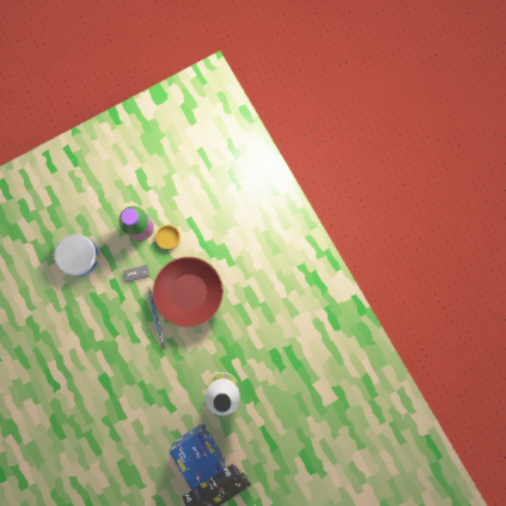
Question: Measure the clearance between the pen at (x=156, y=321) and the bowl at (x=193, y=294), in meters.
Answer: 0.025

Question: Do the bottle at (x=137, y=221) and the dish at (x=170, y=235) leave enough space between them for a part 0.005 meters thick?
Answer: Yes.

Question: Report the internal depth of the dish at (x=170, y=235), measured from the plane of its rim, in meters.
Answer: 0.012

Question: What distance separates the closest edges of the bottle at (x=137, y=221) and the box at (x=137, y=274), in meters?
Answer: 0.052

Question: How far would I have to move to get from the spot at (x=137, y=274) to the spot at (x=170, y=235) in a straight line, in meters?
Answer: 0.107

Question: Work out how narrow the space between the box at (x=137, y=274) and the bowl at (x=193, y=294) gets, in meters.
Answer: 0.033

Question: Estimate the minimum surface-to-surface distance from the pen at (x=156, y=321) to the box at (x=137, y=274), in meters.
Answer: 0.021

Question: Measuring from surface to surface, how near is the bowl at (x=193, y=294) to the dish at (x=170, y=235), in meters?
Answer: 0.035

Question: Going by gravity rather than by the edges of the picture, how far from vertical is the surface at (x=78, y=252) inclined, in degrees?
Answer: 90

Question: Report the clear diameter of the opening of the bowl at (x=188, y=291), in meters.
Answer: 0.135

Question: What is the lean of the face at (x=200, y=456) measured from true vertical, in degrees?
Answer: 90

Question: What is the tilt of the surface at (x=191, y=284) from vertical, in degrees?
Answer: 90

